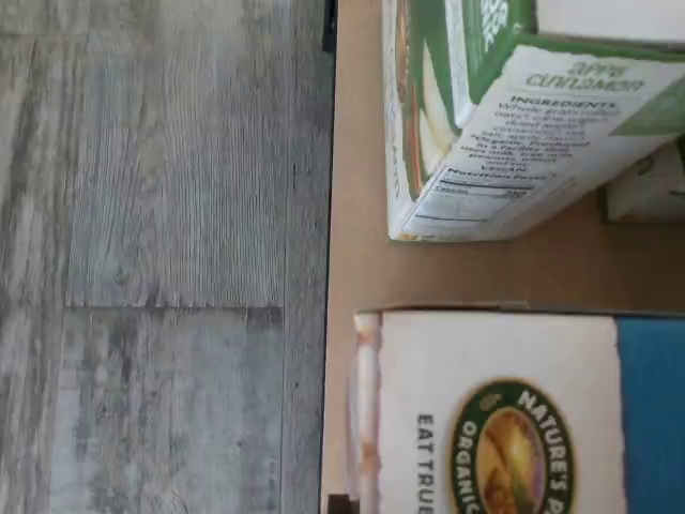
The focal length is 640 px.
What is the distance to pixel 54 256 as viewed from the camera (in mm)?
399

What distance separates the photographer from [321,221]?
1.336 ft

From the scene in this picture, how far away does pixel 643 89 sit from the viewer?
145mm

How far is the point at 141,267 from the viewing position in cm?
40.0

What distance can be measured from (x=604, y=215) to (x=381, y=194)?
0.11 metres

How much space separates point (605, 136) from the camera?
173 mm

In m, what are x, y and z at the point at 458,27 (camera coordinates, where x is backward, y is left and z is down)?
(-0.166, -0.027, -0.062)

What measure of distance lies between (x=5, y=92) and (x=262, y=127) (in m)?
0.17

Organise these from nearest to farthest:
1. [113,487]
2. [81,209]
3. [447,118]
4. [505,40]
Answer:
[505,40] → [447,118] → [113,487] → [81,209]

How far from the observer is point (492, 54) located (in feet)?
0.46

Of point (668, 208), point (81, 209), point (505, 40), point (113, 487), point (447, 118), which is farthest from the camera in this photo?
point (81, 209)

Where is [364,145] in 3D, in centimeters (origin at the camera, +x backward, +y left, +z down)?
(-33.3, -0.7, -6.4)

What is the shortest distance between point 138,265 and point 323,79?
168mm

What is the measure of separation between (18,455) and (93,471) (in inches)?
1.78

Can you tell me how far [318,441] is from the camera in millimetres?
384

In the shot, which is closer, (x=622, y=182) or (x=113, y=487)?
(x=622, y=182)

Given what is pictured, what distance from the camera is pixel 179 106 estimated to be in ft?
1.37

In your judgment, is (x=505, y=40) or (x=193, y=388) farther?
(x=193, y=388)

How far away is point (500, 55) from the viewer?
0.14m

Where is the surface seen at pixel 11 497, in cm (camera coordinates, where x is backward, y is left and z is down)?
(-37.5, 19.7, 13.2)

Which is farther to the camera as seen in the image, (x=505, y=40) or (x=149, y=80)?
(x=149, y=80)

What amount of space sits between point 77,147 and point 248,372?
180 mm
